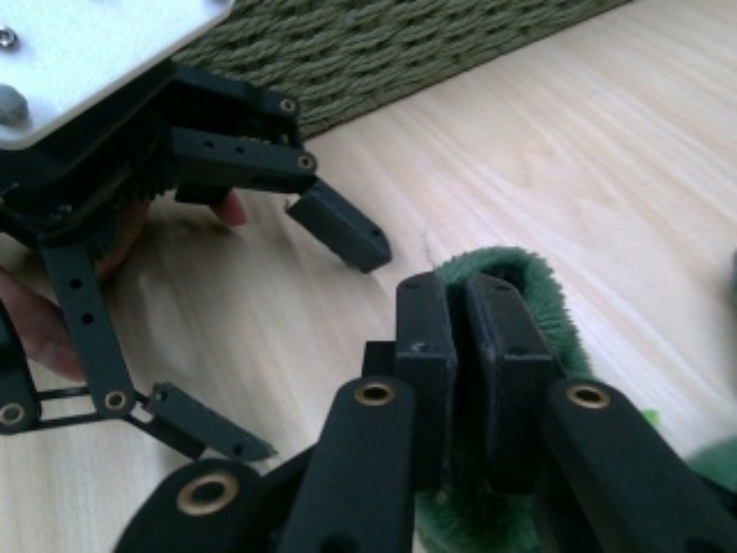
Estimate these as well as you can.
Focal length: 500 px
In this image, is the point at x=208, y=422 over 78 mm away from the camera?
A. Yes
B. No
A. Yes
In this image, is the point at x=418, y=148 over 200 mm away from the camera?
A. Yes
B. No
A. Yes
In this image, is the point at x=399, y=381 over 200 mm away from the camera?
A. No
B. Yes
A. No
